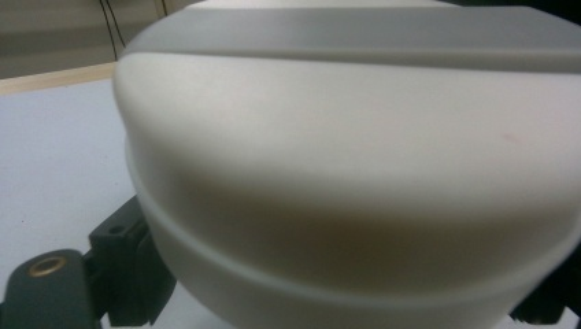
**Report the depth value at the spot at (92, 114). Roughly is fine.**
That's 0.24 m.

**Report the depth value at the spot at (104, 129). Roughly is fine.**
That's 0.23 m.

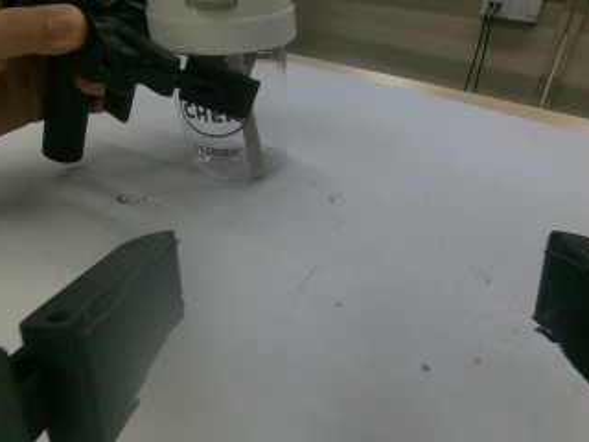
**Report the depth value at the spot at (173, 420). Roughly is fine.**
That's 0.14 m.

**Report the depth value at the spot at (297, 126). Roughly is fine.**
That's 0.34 m.

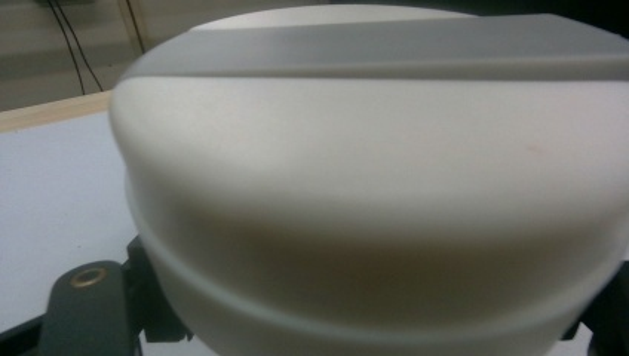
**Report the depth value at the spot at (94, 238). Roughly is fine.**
That's 0.18 m.

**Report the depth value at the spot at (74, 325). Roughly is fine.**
That's 0.05 m.

